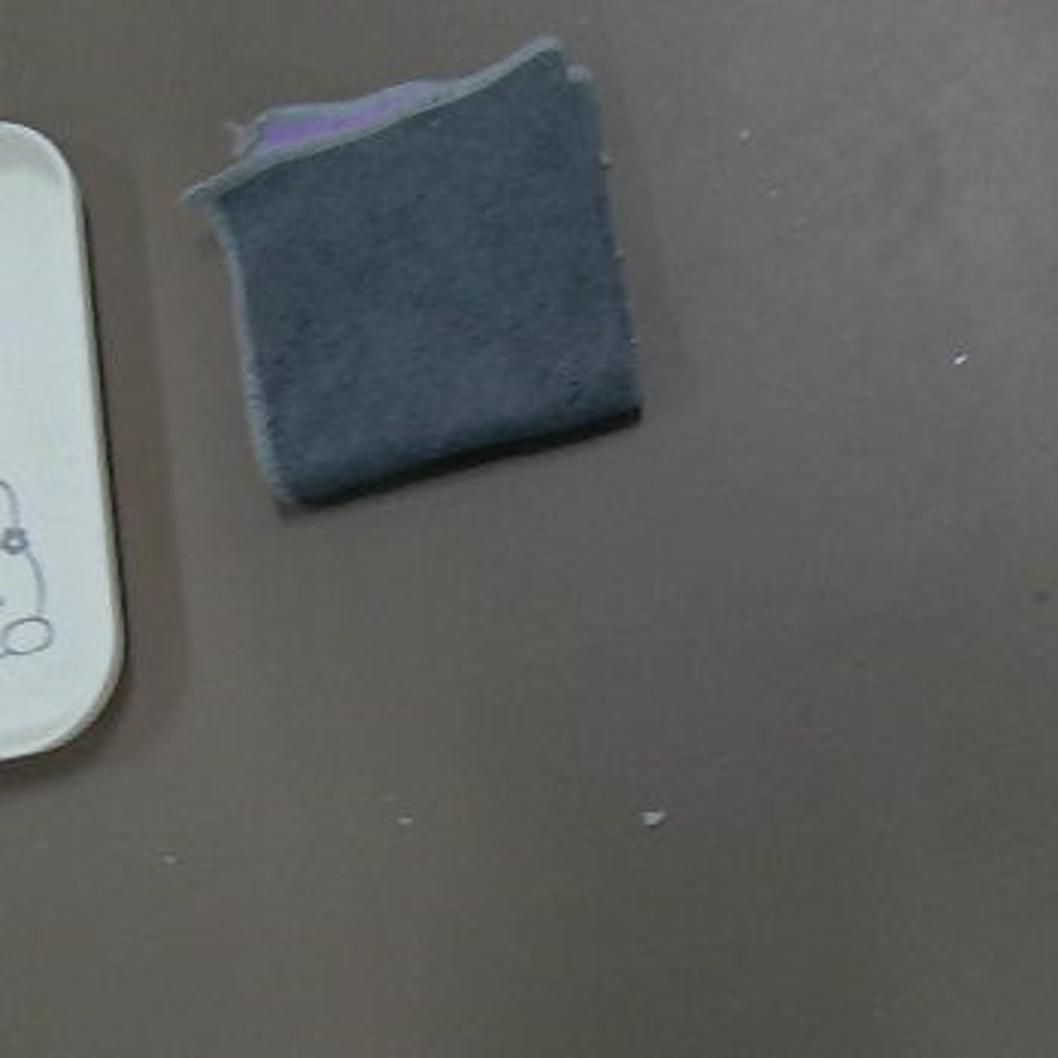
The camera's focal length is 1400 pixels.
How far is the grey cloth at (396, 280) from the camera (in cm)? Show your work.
Actual size ≈ 12.6 cm
Edges: (237, 322), (609, 224)
Size in pixels = √((609 − 237)² + (322 − 224)²) = 385 px
Depth = focal length × actual size ÷ size in pixels = 1400 × 12.6 ÷ 385 = 45.8 cm
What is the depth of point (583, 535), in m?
0.432
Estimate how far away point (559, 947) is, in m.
0.415
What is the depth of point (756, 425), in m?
0.425
